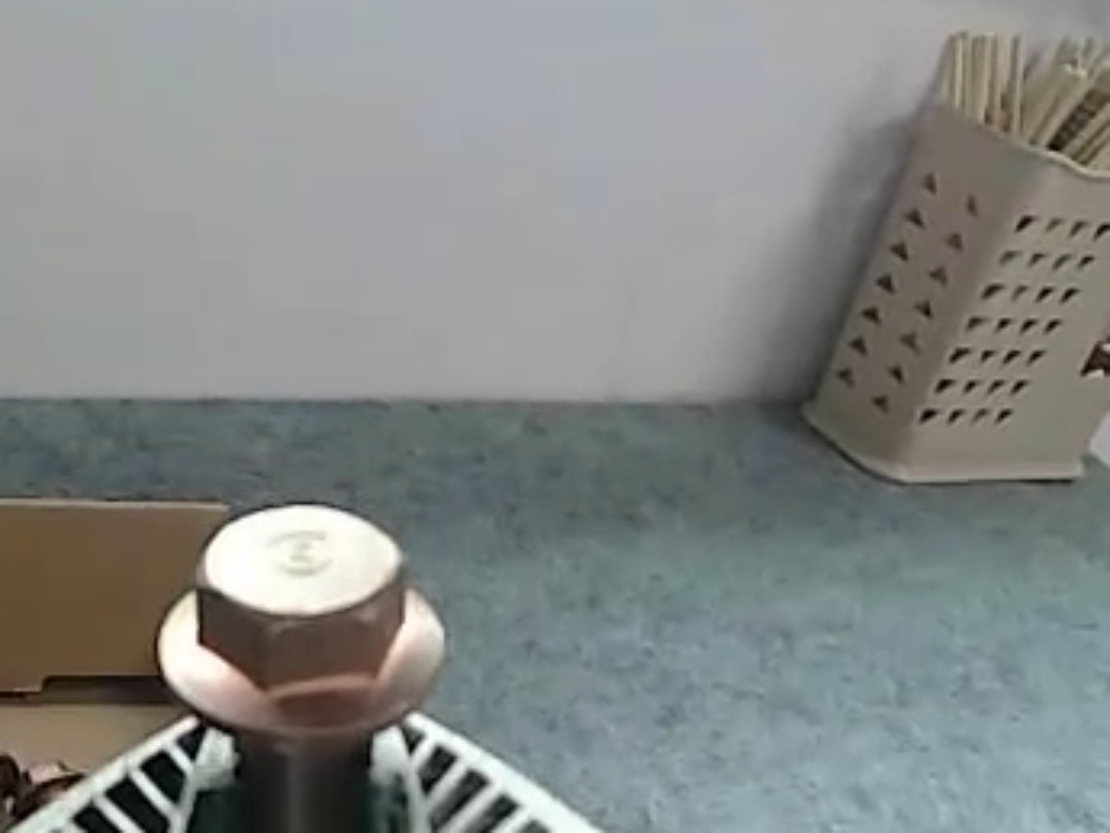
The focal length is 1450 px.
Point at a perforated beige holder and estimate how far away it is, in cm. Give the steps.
Pixel: (1027, 271)
Endpoints: (949, 481), (1074, 167)
Size in pixels = √((1074 − 949)² + (481 − 167)²) = 338 px
Physical size ≈ 15.2 cm
Distance = focal length × physical size / size in pixels = 1450 × 15.2 / 338 = 65.2 cm
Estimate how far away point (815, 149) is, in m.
0.636
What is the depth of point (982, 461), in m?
0.692
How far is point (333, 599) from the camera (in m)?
0.103
